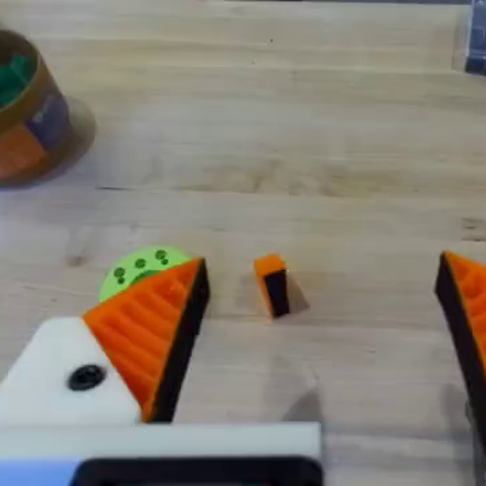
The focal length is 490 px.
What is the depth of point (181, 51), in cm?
61.6
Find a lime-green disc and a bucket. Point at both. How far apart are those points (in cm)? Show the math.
Lime-green disc: at (153, 258), depth ≈ 44.8 cm
Bucket: at (6, 147), depth ≈ 46.5 cm
Offset in the image plane ≈ 17.8 cm
Depth offset = 46.5 - 44.8 = 1.7 cm
Straight-line distance = √(offset in the image plane² + depth offset²) = √(17.8² + 1.7²) = 17.9 cm
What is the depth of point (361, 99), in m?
0.571
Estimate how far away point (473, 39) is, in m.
0.575
